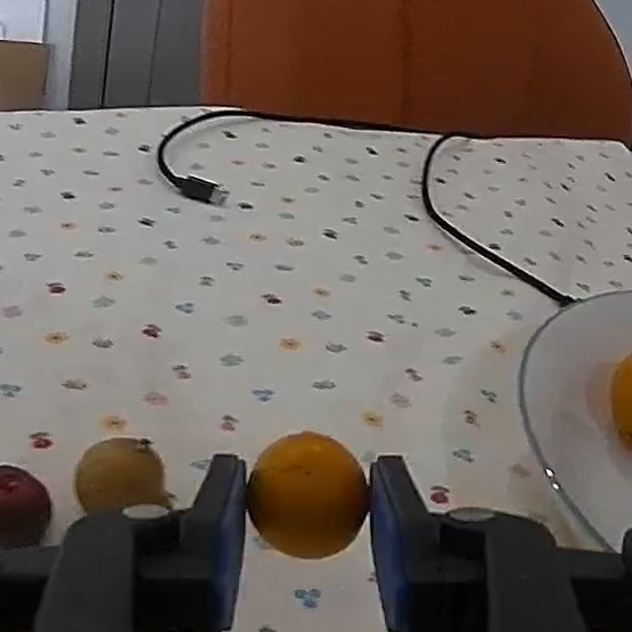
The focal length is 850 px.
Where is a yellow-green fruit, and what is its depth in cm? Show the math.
Location: (115, 473)
Opposite edges: (74, 479), (163, 466)
Size in the image = √((163 - 74)² + (479 - 466)²) = 90 px
Real size ≈ 2.6 cm
Distance from the camera = focal length × real size / size in the image = 850 × 2.6 / 90 = 24.6 cm
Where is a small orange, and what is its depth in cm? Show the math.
Location: (305, 493)
Opposite edges: (288, 553), (327, 436)
Size in the image = √((327 - 288)² + (553 - 436)²) = 123 px
Real size ≈ 2.1 cm
Distance from the camera = focal length × real size / size in the image = 850 × 2.1 / 123 = 14.5 cm
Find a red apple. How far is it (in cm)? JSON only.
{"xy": [8, 499], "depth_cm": 21.2}
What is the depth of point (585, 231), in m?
0.48
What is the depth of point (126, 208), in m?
0.40
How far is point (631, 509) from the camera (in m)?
0.27
